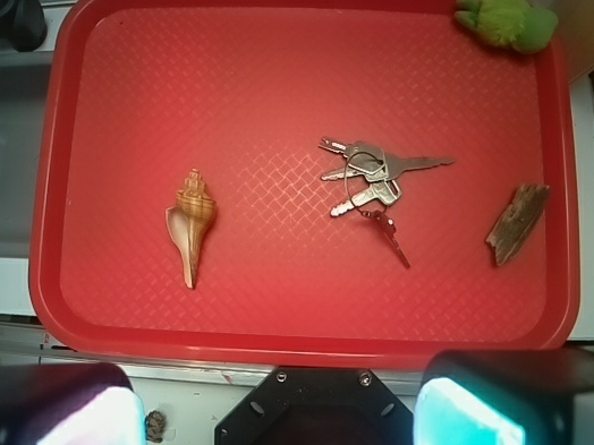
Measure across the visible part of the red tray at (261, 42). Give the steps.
Actual span ≈ 41.5 cm
Opposite edges: (39, 160), (575, 180)
Span in pixels = √((575 - 39)² + (180 - 160)²) = 536 px
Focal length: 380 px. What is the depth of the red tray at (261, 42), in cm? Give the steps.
Depth = focal length × actual span / span in pixels = 380 × 41.5 / 536 = 29.4 cm
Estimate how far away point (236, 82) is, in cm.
30.0
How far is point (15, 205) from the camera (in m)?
0.307
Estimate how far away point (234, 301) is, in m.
0.287
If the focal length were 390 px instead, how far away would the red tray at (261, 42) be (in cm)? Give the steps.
Depth = focal length × actual span / span in pixels = 390 × 41.5 / 536 = 30.2 cm
